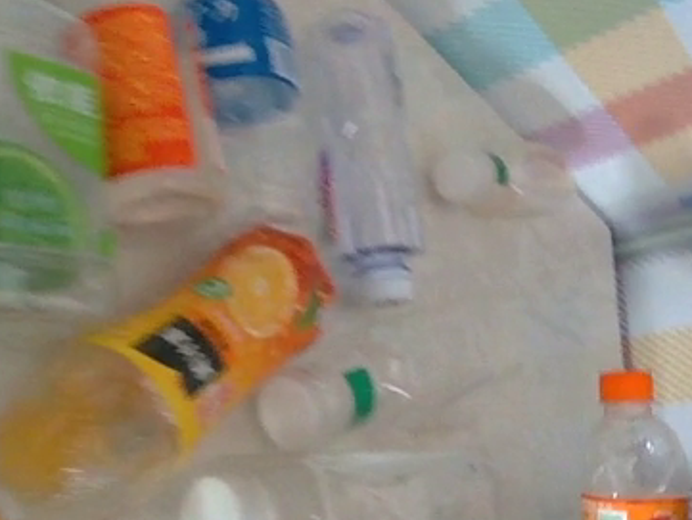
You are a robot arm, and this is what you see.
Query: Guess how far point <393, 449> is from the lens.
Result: 18.2 in
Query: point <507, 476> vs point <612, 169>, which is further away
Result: point <612, 169>
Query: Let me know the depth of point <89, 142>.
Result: 11.0 in
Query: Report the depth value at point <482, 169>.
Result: 21.7 in
